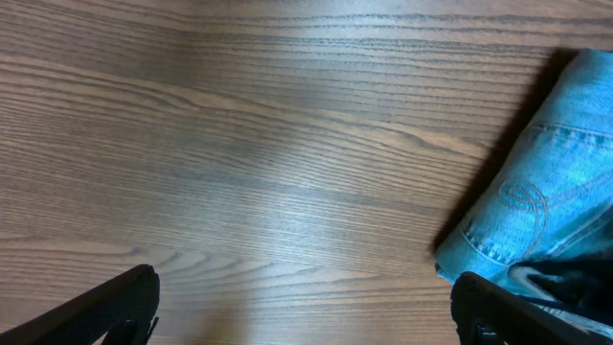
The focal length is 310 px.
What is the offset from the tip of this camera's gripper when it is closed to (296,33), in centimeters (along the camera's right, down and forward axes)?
(-0.7, -13.9, 13.8)

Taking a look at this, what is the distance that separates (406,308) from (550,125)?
24.2 centimetres

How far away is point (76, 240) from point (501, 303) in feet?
1.14

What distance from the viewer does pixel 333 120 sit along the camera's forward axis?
0.26 metres

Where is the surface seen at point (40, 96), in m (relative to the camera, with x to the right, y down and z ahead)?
(-0.206, -0.060, 0.238)

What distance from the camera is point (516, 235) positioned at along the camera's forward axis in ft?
0.88

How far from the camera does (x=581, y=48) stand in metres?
0.25

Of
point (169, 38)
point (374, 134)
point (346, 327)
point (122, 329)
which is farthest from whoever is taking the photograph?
point (346, 327)

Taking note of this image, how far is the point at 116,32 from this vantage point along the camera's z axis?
224 mm

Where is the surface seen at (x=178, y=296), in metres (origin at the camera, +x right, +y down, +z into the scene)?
(-0.138, 0.132, 0.332)

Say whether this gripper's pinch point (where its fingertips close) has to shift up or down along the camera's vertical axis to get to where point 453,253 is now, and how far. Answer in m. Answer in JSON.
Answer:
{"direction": "down", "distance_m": 0.043}

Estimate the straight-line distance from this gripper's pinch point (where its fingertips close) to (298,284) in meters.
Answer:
0.26

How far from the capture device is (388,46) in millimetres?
242

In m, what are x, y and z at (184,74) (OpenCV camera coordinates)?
(-0.095, -0.077, 0.239)

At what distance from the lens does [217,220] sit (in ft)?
0.97

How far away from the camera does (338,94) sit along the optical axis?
0.25 m

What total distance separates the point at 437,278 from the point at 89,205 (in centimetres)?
36.2

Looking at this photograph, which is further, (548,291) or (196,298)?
(196,298)

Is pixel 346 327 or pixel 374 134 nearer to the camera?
pixel 374 134

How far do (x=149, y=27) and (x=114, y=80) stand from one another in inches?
1.99

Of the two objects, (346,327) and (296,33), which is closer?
(296,33)

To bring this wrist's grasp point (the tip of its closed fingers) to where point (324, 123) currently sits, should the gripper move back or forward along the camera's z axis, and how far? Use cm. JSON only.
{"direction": "forward", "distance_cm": 16.9}

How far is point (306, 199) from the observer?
11.55 inches

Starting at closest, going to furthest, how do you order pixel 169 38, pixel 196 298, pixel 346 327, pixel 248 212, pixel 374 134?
pixel 169 38 → pixel 374 134 → pixel 248 212 → pixel 196 298 → pixel 346 327

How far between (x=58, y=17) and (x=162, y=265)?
0.743 ft

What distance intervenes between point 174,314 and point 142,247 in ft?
0.31

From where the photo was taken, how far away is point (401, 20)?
235 mm
